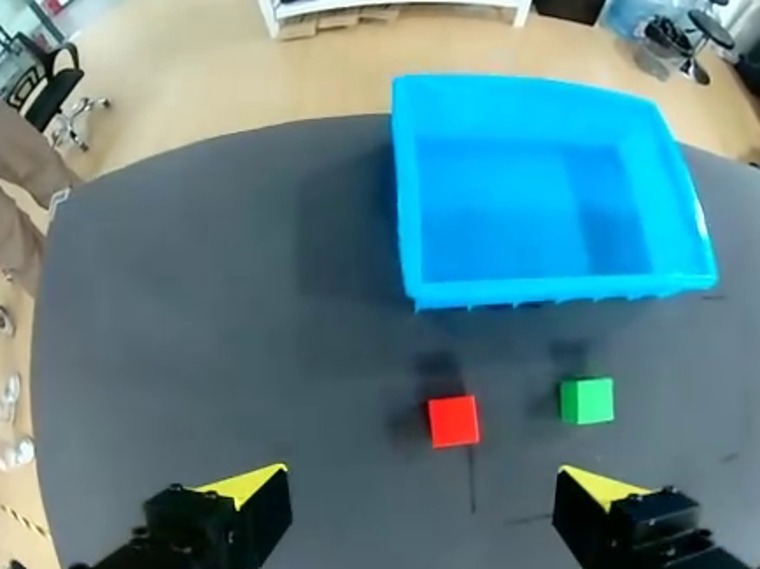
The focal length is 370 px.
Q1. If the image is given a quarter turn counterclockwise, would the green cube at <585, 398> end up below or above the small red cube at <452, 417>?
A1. above

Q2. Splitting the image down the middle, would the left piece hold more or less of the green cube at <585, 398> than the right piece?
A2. less

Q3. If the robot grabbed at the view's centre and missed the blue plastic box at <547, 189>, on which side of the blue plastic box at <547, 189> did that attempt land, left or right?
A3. left

